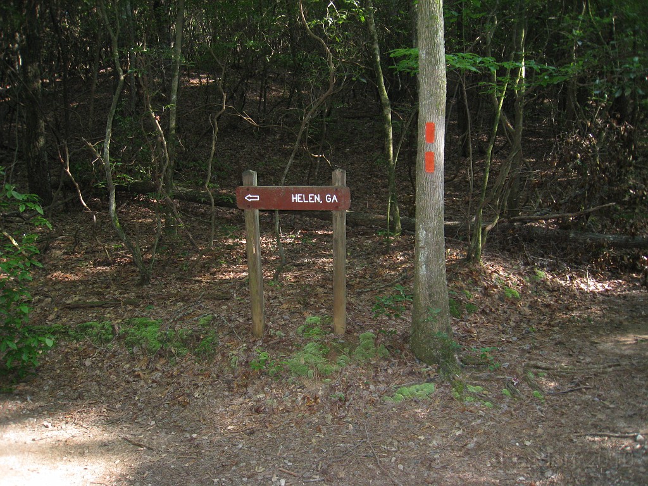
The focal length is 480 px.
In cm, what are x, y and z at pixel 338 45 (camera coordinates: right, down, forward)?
(27, -368, 903)

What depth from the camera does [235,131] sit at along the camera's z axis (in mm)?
16906

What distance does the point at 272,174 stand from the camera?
14172mm

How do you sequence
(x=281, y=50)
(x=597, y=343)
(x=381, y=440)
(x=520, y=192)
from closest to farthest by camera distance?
(x=381, y=440), (x=597, y=343), (x=520, y=192), (x=281, y=50)

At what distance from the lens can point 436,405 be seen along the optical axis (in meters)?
4.98

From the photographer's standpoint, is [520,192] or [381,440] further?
[520,192]

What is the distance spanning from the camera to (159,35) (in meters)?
11.6

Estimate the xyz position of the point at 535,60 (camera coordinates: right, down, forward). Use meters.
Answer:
(3.79, -3.27, 8.67)

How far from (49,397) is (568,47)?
30.3 ft

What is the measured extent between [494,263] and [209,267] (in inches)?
201

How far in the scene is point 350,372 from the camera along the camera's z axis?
17.8 ft

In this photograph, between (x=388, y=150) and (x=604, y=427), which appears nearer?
(x=604, y=427)

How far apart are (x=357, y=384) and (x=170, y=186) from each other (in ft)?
16.0

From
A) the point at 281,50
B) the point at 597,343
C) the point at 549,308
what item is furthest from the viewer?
the point at 281,50

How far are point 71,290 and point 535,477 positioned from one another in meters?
6.85

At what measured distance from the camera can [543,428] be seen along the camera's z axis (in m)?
4.65

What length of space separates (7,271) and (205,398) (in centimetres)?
239

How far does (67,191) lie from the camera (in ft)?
39.0

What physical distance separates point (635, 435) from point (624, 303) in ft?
13.5

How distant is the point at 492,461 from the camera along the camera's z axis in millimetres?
4227

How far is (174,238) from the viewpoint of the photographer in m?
8.92

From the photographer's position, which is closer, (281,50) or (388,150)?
(388,150)

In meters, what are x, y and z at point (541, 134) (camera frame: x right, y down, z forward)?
(7.26, -3.63, 16.17)
